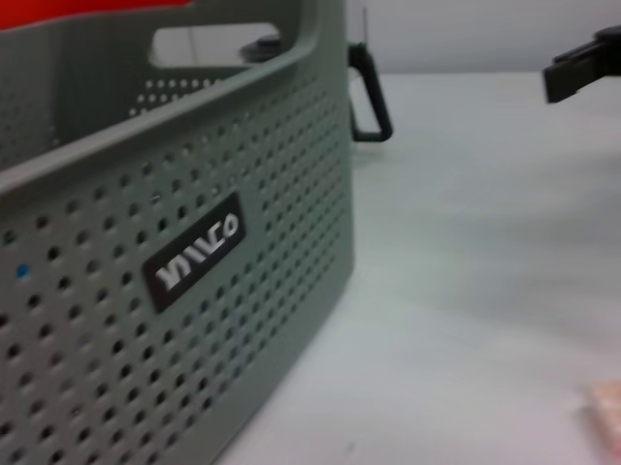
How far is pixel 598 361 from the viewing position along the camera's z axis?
0.972 feet

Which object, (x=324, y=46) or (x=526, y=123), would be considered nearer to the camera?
(x=324, y=46)

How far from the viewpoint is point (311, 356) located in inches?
12.80

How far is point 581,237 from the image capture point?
1.327 feet

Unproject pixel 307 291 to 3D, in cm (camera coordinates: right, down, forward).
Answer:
(0.1, 2.9, 31.0)

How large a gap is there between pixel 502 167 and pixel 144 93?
0.310 meters

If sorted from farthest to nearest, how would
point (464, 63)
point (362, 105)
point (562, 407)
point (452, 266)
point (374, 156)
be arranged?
point (464, 63) > point (362, 105) > point (374, 156) > point (452, 266) > point (562, 407)

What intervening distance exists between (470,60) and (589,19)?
0.160 m

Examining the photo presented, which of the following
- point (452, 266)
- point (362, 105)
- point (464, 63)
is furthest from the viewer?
point (464, 63)

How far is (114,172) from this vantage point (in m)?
0.184

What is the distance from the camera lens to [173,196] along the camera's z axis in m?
0.209

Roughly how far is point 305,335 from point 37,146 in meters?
0.257

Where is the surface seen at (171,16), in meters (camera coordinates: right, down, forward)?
(-0.091, -0.150, 0.406)

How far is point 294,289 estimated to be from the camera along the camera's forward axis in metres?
0.297

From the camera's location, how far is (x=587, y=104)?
650 millimetres

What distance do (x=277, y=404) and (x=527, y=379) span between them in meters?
0.124

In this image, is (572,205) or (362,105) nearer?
(572,205)

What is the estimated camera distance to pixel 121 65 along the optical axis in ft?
1.436

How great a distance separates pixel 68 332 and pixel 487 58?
2.657 ft

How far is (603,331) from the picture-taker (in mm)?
316

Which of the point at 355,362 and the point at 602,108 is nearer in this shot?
the point at 355,362

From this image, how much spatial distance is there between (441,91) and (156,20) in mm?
457

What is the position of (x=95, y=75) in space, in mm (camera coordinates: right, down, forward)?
(-155, -121, 443)
